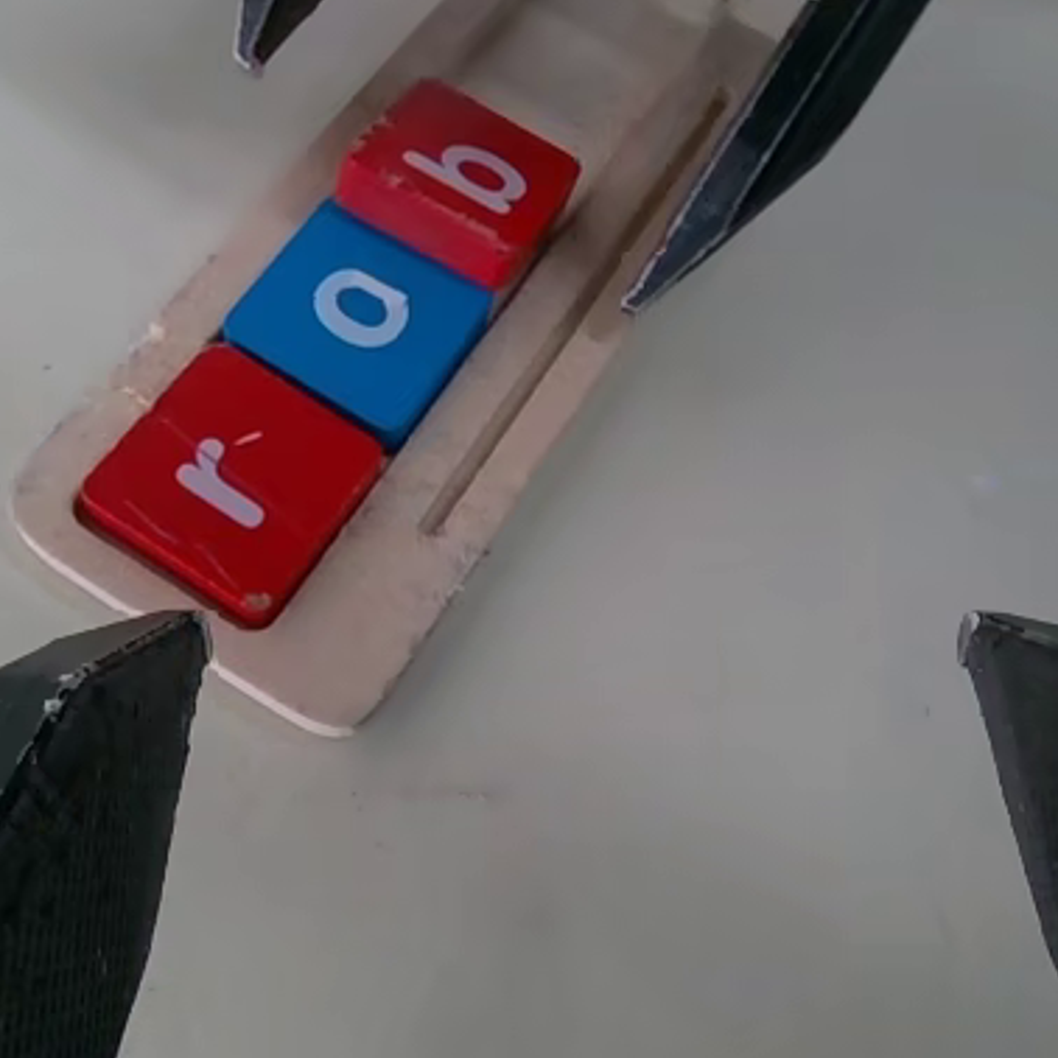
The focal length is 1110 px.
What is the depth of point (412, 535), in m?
0.16
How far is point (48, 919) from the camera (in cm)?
6.9
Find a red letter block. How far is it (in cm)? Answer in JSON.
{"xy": [452, 180], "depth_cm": 17.1}
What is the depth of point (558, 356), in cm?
17.6
